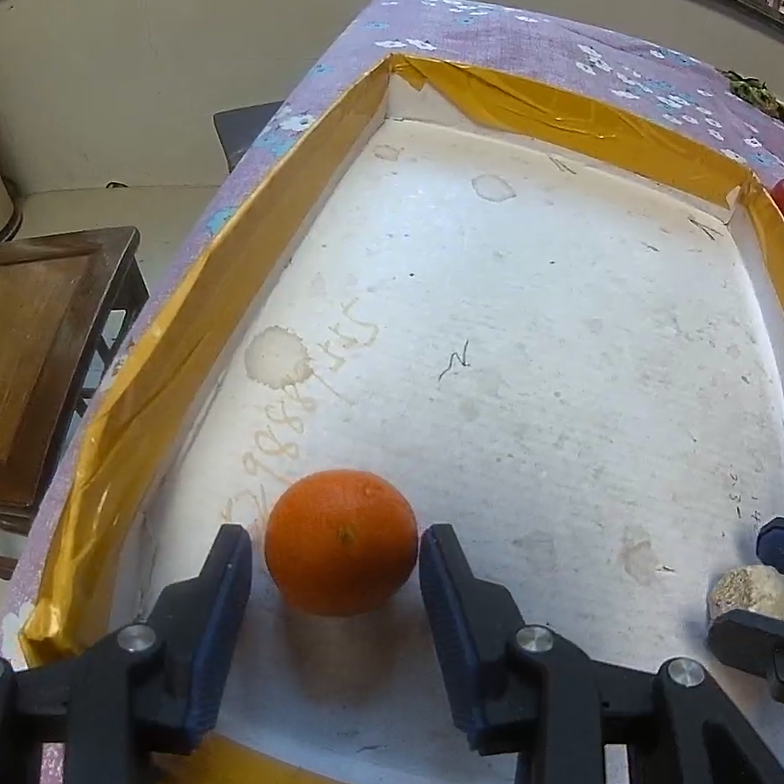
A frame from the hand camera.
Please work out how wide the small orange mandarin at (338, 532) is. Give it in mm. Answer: About 34mm, judging by the image.
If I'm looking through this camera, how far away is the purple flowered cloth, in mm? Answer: It's 354mm away.
